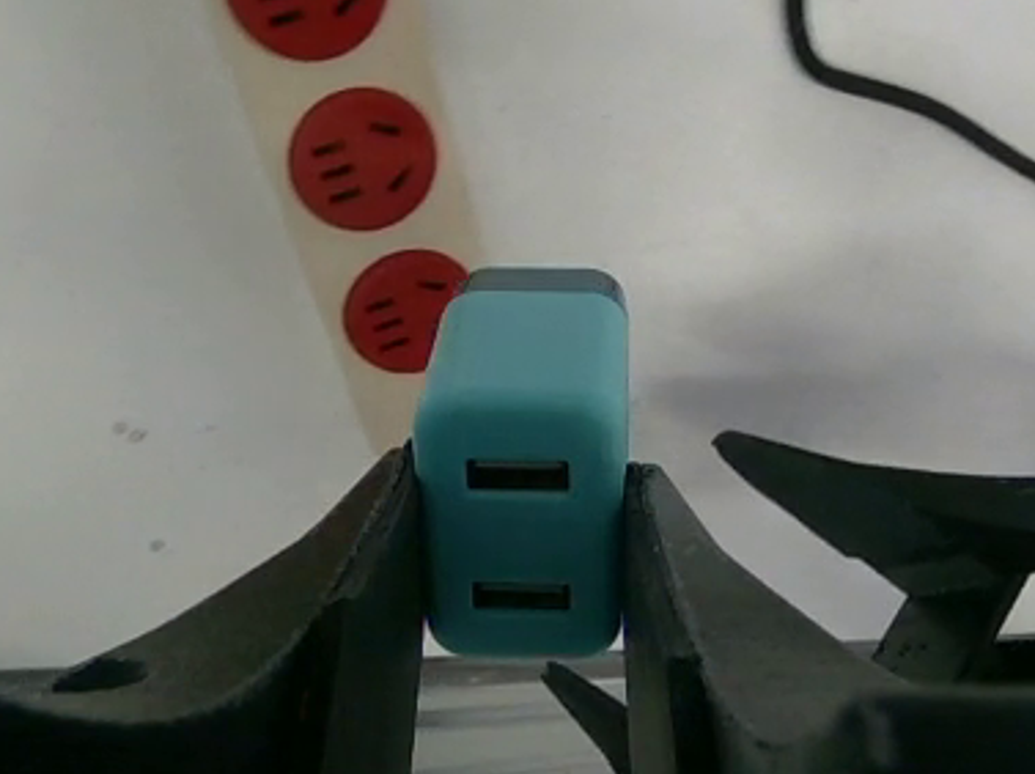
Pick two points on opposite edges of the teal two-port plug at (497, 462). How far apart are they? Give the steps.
Actual span ≈ 2.5 cm
Endpoints: (415, 462), (627, 462)
Span in the image = 627 - 415 = 212 px
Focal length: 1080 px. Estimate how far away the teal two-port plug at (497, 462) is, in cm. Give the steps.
Distance = focal length · actual span / span in the image = 1080 · 2.5 / 212 = 12.7 cm
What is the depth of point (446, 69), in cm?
29.6
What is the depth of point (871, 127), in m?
0.372
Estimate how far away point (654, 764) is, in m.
0.033
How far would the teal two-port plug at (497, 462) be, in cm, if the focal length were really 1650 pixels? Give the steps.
Distance = focal length · actual span / span in the image = 1650 · 2.5 / 212 = 19.5 cm
